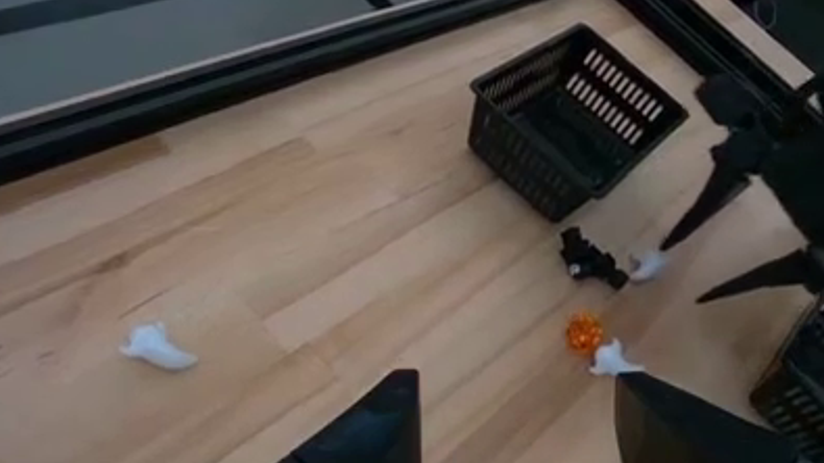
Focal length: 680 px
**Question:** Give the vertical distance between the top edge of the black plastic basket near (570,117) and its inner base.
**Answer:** 48 mm.

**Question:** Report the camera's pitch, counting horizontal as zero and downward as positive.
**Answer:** 49°.

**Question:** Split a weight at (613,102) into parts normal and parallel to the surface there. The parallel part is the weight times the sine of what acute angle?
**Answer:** 70°.

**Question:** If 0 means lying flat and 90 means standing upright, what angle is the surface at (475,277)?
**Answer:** 0°.

